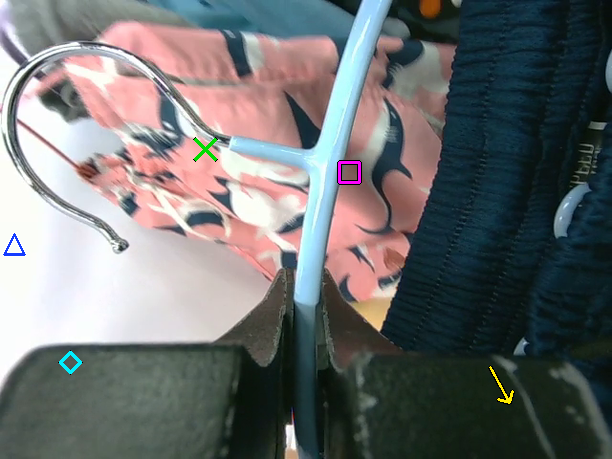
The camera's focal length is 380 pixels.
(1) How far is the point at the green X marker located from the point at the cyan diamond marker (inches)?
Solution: 10.0 inches
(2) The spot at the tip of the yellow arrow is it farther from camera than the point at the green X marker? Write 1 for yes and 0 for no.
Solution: 0
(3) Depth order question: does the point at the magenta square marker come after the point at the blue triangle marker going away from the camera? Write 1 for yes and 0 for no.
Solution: 0
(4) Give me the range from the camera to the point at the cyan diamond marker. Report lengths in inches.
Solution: 1.3 inches
